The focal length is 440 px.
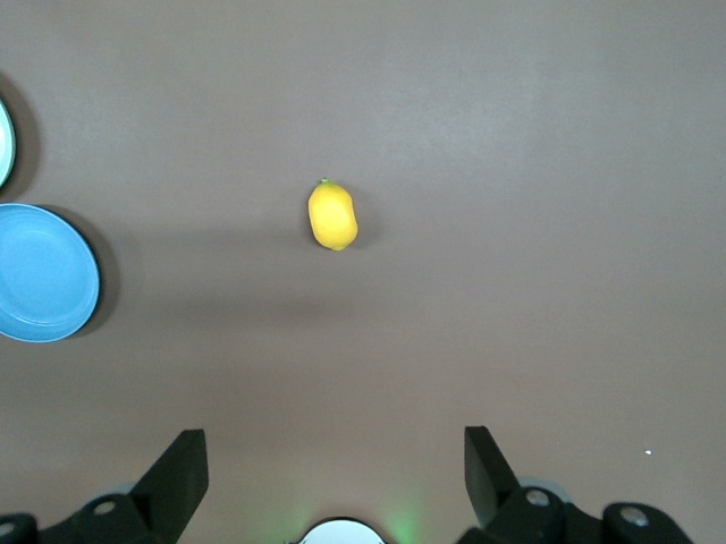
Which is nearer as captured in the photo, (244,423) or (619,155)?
(619,155)

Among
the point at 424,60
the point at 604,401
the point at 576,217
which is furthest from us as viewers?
the point at 604,401

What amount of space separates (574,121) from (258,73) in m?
0.413

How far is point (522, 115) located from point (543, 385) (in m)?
0.387

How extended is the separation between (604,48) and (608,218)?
215mm

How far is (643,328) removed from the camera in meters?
0.626

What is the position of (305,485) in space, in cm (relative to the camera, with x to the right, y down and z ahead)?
(-9.5, 33.7, 69.5)

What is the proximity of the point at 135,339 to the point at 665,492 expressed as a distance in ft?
2.790

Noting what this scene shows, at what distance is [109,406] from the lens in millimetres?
670

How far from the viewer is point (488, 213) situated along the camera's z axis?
595mm

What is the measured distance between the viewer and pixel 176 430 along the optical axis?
2.221 feet

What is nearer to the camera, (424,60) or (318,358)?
(424,60)

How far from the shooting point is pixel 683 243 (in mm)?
598

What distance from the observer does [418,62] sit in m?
0.553

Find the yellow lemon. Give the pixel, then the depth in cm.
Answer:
(334, 214), 53.5 cm

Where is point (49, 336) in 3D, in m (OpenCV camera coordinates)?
(-0.452, 0.089, 0.621)

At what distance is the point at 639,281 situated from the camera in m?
0.611

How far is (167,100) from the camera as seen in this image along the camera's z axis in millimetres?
569

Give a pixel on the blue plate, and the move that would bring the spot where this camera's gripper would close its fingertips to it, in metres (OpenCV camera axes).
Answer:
(40, 272), offset (-0.443, -0.062, 0.443)
